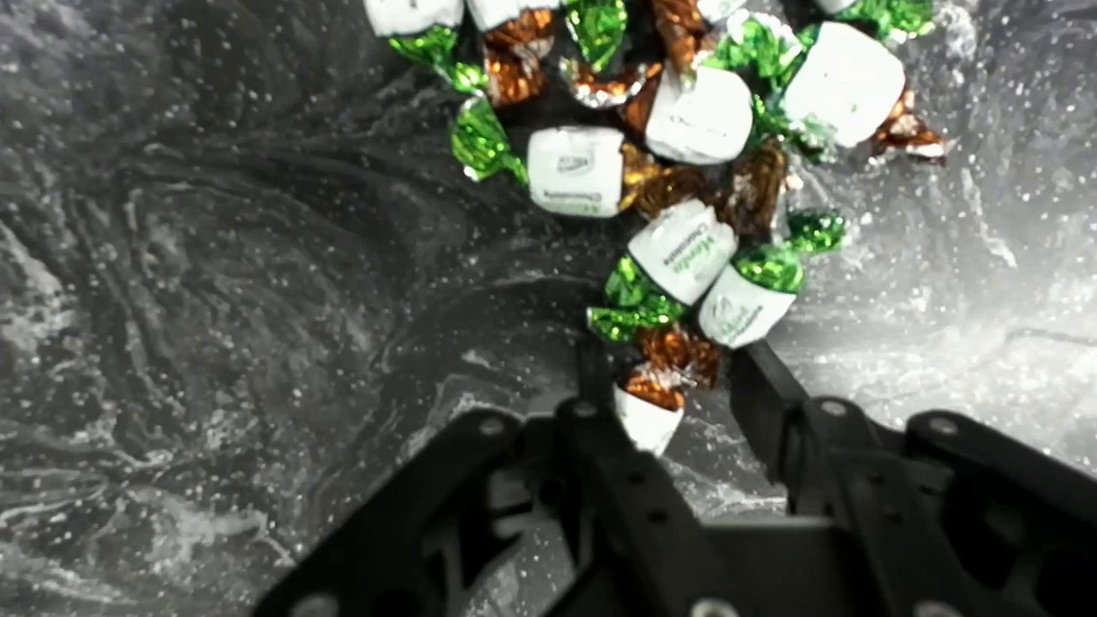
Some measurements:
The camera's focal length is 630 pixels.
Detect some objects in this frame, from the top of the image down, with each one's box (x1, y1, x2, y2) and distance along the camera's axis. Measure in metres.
white wrapped candy: [782, 21, 906, 147], 0.131 m
white wrapped candy: [644, 63, 753, 165], 0.134 m
white wrapped candy: [527, 126, 624, 218], 0.138 m
white wrapped candy: [628, 199, 737, 306], 0.144 m
white wrapped candy: [698, 265, 797, 350], 0.148 m

